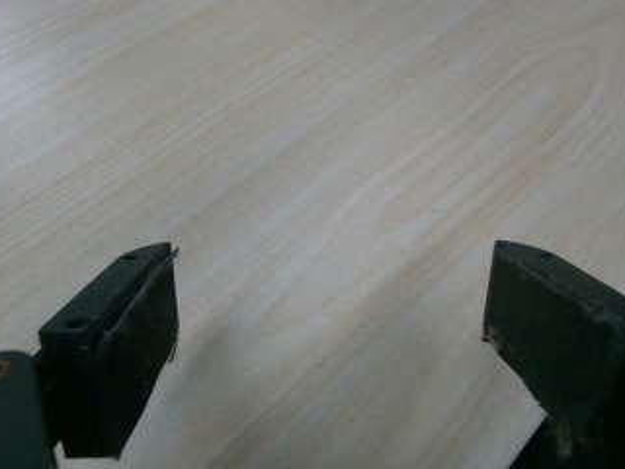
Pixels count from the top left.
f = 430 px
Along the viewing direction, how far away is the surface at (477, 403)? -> Approx. 0.114 m
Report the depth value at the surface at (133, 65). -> Approx. 0.165 m
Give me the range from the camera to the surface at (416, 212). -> Approx. 0.141 m
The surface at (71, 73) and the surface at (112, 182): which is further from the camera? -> The surface at (71, 73)
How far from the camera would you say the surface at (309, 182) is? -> Approx. 0.143 m
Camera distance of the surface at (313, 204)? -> Approx. 0.140 m
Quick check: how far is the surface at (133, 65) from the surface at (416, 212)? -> Approx. 0.123 m
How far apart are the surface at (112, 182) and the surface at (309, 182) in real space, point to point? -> Approx. 0.066 m
